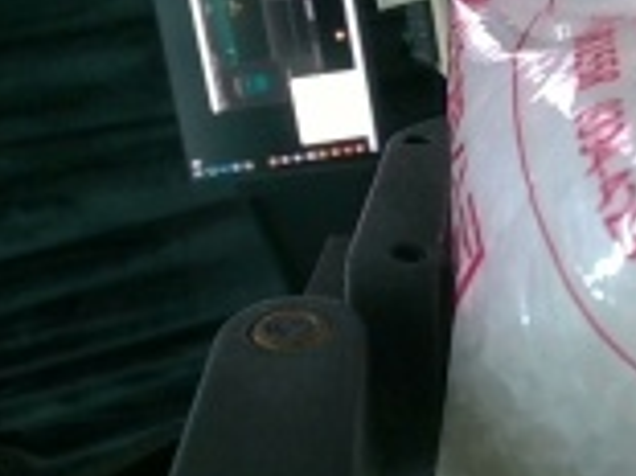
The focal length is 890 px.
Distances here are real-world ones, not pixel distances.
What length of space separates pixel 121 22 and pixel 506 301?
93.89 inches

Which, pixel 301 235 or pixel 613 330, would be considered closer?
pixel 613 330

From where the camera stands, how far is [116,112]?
239.8 centimetres

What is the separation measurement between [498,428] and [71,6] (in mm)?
2431

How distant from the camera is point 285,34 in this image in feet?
6.288

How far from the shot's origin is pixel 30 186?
247.1cm

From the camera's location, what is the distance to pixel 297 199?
6.798ft

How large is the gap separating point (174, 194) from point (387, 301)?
2.361 m

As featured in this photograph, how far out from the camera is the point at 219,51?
195.1 centimetres

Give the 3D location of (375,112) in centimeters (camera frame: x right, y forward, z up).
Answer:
(12.7, 192.9, 26.8)

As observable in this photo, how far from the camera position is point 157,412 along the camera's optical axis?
8.385ft

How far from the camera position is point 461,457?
0.261 ft

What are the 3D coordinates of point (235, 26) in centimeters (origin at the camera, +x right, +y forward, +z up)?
(-16.2, 193.2, 44.2)

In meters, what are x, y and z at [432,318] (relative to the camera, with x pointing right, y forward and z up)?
(0.011, 0.086, -0.008)

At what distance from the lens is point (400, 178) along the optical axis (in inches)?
4.27

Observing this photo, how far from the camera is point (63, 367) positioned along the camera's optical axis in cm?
256.5

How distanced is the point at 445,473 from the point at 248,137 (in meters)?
1.923

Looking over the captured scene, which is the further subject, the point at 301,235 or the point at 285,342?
the point at 301,235

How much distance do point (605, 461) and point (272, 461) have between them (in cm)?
2.5

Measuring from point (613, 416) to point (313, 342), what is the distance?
0.026 meters
